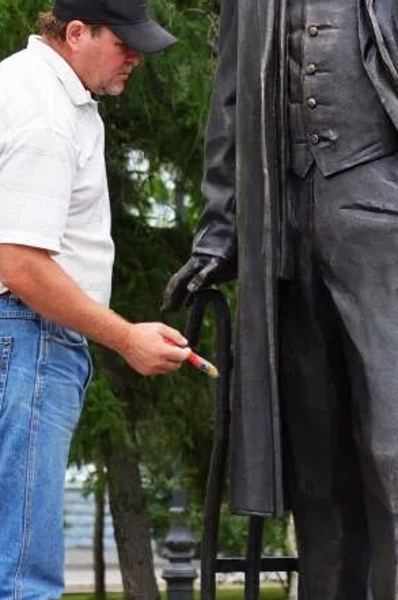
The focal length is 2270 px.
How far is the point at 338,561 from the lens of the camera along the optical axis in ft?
16.5

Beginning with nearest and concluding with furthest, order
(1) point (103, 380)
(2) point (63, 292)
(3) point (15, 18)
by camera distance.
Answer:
(2) point (63, 292)
(3) point (15, 18)
(1) point (103, 380)

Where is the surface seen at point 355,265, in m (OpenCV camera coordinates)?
(0.33, -0.07, 4.80)

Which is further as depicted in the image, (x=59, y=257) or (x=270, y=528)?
(x=270, y=528)

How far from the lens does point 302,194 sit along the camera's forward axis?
4.94 meters

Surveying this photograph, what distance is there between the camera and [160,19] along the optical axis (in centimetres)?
980

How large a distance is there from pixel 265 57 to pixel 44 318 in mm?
750

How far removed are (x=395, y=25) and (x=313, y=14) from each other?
19 centimetres

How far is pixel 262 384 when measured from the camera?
4945 mm

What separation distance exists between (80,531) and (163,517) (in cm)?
1659

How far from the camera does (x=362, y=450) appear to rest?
481 centimetres

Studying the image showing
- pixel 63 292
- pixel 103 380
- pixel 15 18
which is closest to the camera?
pixel 63 292

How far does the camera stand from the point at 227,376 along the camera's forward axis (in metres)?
5.10

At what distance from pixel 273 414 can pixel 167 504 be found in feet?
100

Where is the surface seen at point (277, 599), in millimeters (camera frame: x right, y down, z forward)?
(1194, 4533, 34616)

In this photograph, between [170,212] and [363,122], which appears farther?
[170,212]

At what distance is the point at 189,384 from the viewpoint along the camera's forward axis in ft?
46.0

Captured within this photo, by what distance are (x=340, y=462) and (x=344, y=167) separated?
25.7 inches

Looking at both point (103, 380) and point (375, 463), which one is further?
point (103, 380)

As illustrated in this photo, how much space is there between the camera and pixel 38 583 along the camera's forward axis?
188 inches

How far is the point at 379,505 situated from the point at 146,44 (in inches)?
44.5

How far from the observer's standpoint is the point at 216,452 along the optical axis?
502 cm

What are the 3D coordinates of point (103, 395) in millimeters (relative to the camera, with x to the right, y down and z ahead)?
(-525, 528, 12580)
